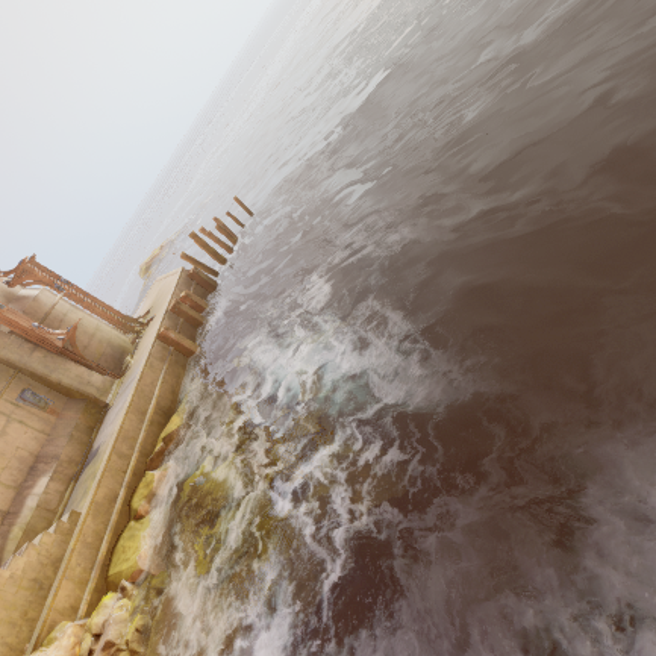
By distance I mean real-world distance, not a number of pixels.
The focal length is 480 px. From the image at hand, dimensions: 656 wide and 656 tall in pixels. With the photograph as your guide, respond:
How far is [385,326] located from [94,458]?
31.6 feet

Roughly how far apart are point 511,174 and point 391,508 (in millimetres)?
6834

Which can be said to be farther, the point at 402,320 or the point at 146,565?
the point at 146,565

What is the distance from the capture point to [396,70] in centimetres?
2039

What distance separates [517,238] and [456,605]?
19.4 feet

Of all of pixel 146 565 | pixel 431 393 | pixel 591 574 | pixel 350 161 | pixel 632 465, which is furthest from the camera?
pixel 350 161

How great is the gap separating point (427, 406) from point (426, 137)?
30.7ft

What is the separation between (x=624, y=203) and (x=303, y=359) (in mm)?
6731

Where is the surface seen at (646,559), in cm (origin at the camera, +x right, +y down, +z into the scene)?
(277, 206, 447)

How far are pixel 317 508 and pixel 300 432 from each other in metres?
1.71

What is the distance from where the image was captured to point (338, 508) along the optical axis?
7.17 m

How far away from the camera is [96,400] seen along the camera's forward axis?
1568 cm

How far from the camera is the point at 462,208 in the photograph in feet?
34.8

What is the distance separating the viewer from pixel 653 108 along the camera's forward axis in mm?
8090

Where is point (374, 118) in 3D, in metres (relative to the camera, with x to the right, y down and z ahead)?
(1.62, -7.74, 19.00)

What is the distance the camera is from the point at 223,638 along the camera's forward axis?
7.39 meters

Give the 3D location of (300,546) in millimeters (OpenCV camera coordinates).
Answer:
(-447, 3407, 7323)

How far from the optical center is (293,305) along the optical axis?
1489 cm

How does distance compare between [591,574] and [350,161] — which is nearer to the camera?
[591,574]

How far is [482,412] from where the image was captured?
22.4ft

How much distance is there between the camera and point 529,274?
7979 mm

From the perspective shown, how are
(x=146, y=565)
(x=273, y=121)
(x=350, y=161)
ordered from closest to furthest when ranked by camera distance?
(x=146, y=565), (x=350, y=161), (x=273, y=121)
